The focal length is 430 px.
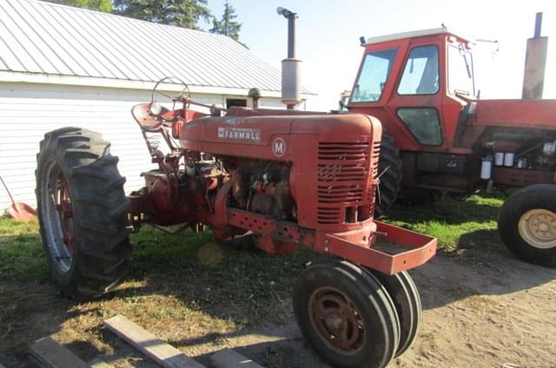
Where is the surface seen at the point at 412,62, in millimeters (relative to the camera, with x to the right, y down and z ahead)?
(1790, -1628, 5715)

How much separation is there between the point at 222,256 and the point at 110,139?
477 cm

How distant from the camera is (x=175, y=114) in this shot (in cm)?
429

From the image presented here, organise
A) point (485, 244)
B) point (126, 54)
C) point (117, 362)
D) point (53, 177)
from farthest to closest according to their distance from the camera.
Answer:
point (126, 54), point (485, 244), point (53, 177), point (117, 362)

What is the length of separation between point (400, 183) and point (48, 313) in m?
4.47

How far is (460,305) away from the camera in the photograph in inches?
139

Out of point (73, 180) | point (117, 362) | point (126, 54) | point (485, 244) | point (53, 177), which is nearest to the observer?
point (117, 362)

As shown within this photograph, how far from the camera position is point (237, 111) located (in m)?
3.56

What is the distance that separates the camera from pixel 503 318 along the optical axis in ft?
10.9

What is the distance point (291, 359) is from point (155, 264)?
204cm

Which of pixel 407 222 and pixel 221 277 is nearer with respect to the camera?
pixel 221 277

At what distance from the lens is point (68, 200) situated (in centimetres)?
379

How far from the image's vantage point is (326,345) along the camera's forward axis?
2.60 m

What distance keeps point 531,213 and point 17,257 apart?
540 cm

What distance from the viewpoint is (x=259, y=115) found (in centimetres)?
333

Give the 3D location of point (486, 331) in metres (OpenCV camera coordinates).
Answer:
(1.51, 1.07, 3.11)

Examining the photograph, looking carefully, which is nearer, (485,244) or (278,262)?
(278,262)

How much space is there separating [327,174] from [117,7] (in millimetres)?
30020

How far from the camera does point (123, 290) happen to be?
3.63 metres

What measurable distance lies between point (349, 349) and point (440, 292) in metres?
1.63

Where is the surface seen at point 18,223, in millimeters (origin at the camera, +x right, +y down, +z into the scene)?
(-3652, 557, 6035)

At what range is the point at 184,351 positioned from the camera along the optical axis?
2766mm

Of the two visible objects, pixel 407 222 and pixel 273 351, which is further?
pixel 407 222
